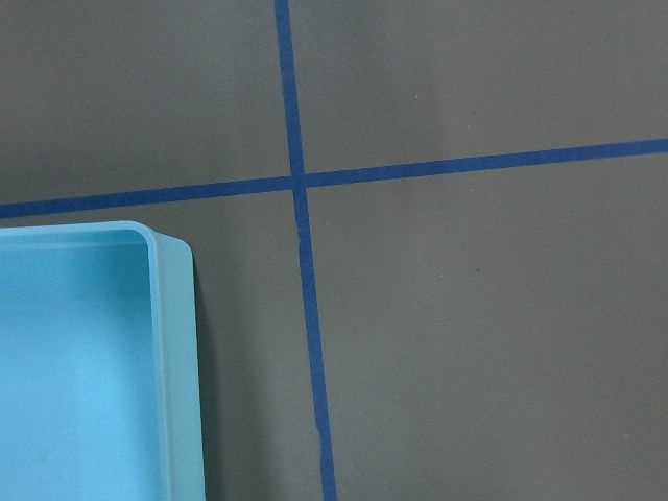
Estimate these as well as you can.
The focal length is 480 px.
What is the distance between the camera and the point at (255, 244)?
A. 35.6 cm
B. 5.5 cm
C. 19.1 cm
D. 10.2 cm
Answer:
A
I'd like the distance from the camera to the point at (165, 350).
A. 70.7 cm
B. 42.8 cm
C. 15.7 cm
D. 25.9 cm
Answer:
D
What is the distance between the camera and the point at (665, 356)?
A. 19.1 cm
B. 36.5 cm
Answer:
B
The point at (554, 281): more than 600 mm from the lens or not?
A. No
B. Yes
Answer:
A
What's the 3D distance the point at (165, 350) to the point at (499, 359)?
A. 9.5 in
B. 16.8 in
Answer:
A
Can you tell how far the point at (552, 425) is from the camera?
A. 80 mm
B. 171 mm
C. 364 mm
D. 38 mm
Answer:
C
